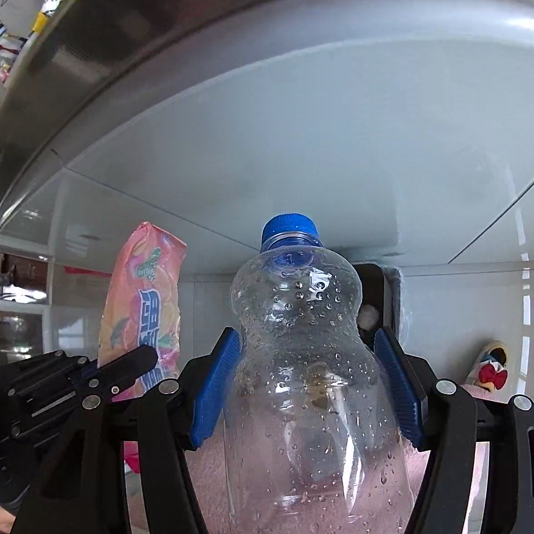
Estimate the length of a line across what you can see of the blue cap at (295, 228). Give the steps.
Real size ≈ 2.8 cm
Edge pixels: (263, 229), (316, 228)
Size in pixels = √((316 − 263)² + (229 − 228)²) = 53 px
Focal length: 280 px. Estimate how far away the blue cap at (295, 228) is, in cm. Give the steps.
Depth = focal length × real size / size in pixels = 280 × 2.8 / 53 = 14.8 cm
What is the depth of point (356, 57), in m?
0.089
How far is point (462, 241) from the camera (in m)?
0.410
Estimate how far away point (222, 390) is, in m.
0.087
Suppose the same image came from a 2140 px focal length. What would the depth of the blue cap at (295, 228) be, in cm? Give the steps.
Depth = focal length × real size / size in pixels = 2140 × 2.8 / 53 = 113.1 cm
